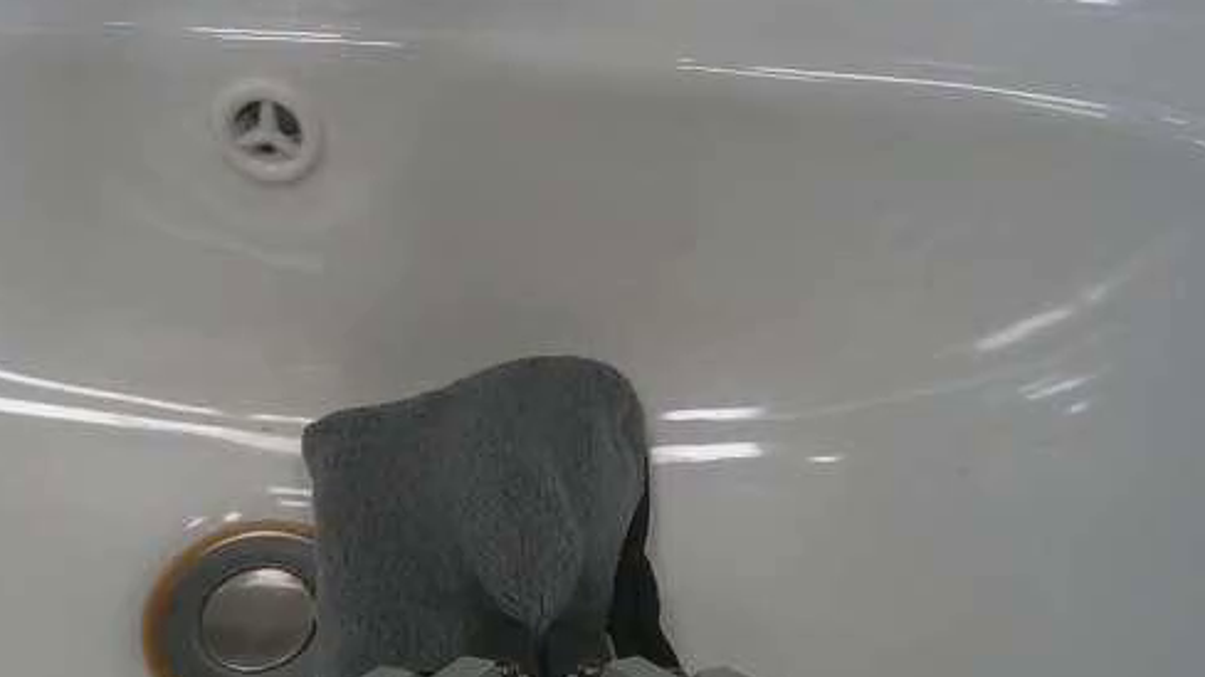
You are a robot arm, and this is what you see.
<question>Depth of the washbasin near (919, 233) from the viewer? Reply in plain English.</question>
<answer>The depth at the washbasin near (919, 233) is 24.5 cm.</answer>
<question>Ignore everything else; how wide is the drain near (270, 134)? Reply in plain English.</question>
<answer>The breadth of the drain near (270, 134) is about 2.7 cm.</answer>
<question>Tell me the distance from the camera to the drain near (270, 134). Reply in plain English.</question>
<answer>In camera coordinates, the drain near (270, 134) has a depth of 25.1 cm.</answer>
